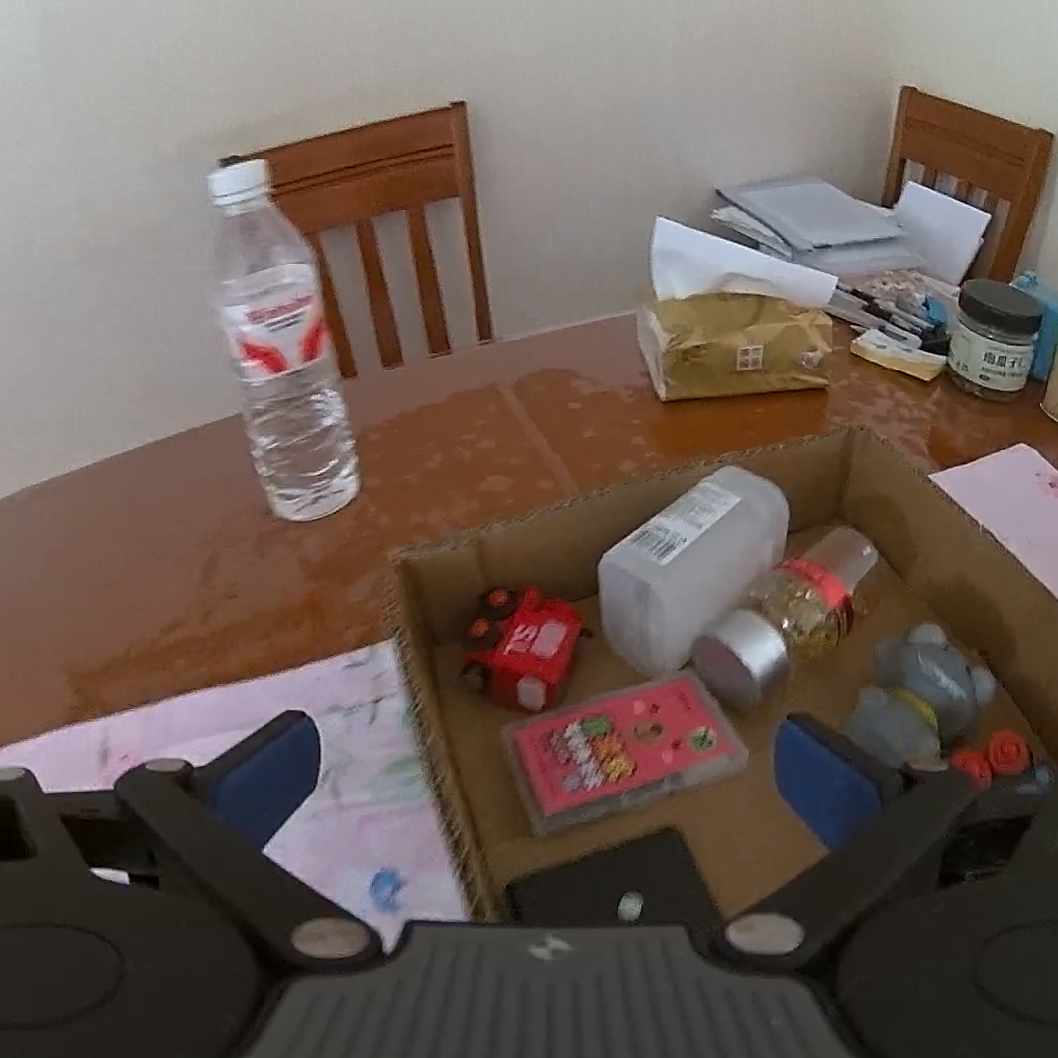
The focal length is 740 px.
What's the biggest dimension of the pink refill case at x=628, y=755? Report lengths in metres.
0.086 m.
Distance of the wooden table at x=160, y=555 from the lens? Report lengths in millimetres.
438 mm.
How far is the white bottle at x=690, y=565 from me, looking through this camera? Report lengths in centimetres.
29.2 cm.
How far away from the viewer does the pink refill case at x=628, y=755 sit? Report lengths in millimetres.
277 mm.
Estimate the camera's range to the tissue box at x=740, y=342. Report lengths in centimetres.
48.8 cm.
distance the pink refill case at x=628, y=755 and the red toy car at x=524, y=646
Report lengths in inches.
2.5 in.
